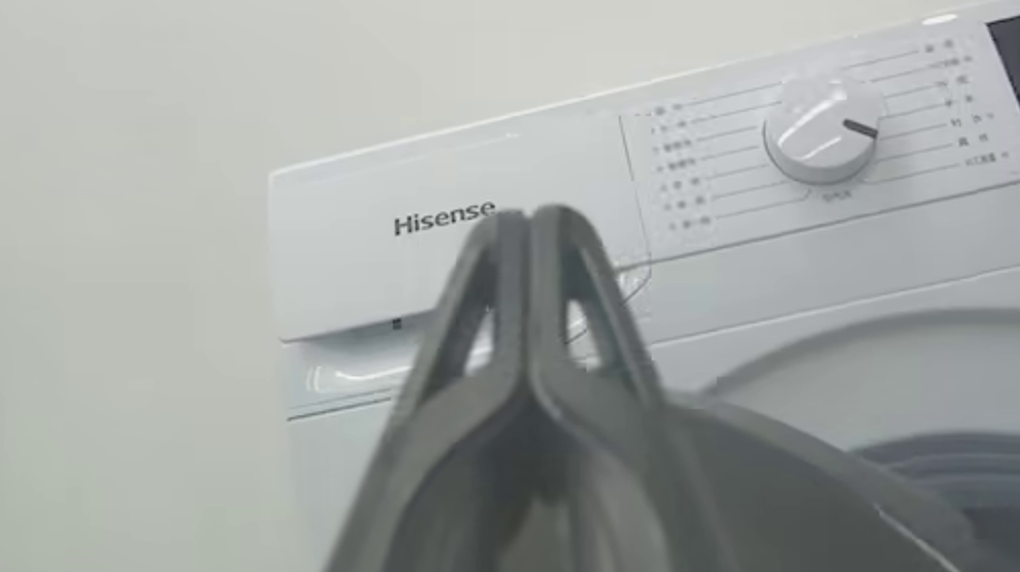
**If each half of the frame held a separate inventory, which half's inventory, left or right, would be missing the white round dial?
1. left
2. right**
1

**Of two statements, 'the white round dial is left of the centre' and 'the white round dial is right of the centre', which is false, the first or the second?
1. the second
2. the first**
2

